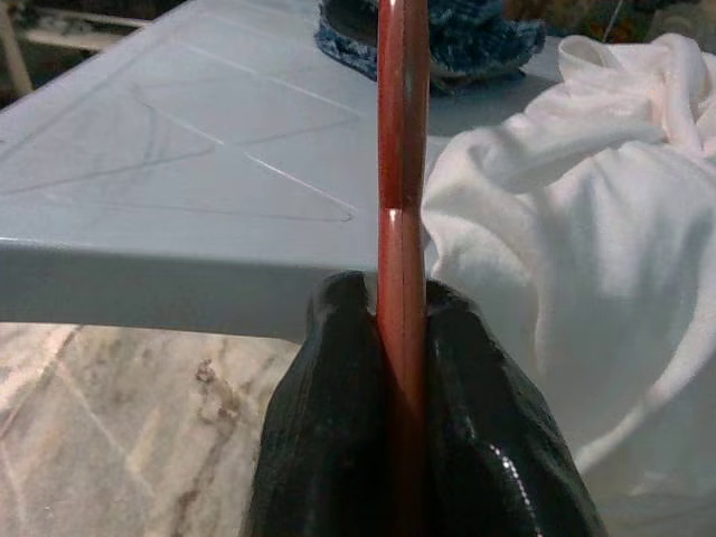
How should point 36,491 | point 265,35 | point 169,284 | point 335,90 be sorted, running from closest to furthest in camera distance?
1. point 169,284
2. point 335,90
3. point 265,35
4. point 36,491

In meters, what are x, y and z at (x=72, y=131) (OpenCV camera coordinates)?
(-0.172, -0.081, 0.269)

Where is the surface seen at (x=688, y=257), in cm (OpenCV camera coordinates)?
(13.0, -0.4, 18.0)

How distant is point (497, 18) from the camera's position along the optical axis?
422mm

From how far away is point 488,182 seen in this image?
18.0 centimetres

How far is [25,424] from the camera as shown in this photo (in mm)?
831

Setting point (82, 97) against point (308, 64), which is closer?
point (82, 97)

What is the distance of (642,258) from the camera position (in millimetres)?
177

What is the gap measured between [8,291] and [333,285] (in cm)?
18.3

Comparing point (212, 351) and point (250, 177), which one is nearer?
point (250, 177)

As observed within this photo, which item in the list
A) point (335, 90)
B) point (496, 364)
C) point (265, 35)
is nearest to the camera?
point (496, 364)

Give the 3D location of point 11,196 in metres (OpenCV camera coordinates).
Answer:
(-0.163, -0.033, 0.211)

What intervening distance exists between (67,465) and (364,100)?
0.817 meters

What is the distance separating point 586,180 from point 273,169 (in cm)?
16.6

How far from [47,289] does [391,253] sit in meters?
0.187

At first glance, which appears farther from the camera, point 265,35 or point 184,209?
point 265,35

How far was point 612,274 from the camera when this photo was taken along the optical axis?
0.174 metres

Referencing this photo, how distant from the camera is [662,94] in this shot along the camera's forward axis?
10.72 inches

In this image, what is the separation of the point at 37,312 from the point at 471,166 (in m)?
0.200

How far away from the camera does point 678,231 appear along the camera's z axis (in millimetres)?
181

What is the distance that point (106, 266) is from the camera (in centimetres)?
19.7

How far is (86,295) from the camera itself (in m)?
0.200

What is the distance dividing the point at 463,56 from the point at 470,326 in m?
0.378
